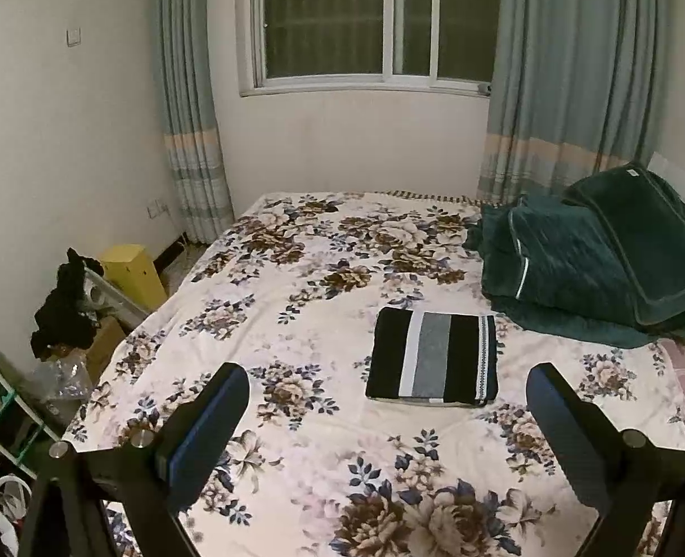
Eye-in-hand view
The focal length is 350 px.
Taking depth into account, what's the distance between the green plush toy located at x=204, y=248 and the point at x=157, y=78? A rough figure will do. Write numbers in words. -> no green plush toy in view
Where in the image can you see a floral bed cover? -> x=327, y=289
Check whether the camera can see a yellow box. (Y/N) -> Y
Roughly how far is the point at x=544, y=233 from the point at x=371, y=186 in the actual scene? A rough figure will do. Write numbers in words. -> one hundred ten centimetres
depth from camera for the point at x=520, y=208
A rough figure will do. Write numbers in words. -> one hundred two centimetres
